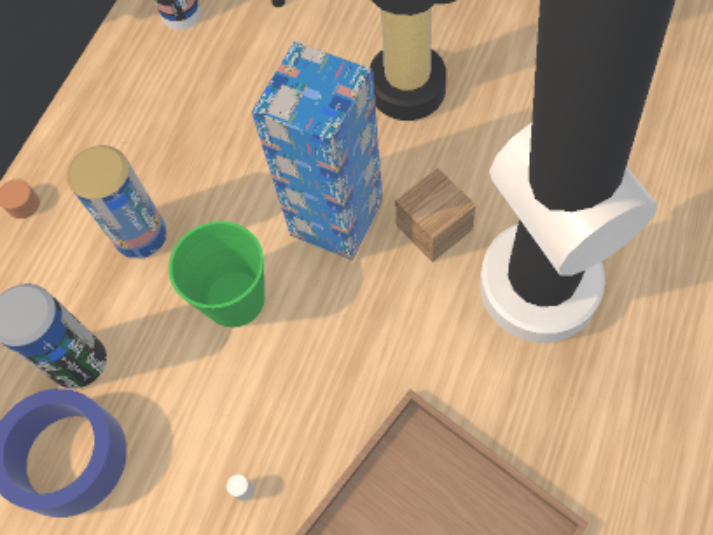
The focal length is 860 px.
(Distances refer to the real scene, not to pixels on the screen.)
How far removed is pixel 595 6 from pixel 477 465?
47.3cm

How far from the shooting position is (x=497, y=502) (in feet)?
2.440

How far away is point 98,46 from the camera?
0.971 m

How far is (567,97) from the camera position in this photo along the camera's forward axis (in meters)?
0.467

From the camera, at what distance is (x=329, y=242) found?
0.830m

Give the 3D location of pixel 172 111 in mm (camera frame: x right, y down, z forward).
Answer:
(-197, -168, 931)

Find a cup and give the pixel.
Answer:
[221, 271]

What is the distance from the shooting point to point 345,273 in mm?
842

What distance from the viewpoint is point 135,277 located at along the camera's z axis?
0.855 meters

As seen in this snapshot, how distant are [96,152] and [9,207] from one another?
0.543ft

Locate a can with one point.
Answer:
(46,336)

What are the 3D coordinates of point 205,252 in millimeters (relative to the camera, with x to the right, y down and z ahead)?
(-140, -14, 805)

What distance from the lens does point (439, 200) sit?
0.807 meters

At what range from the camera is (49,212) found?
0.890 m

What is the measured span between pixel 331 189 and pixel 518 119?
0.278m

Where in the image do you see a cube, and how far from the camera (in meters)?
[434,214], 0.801 meters
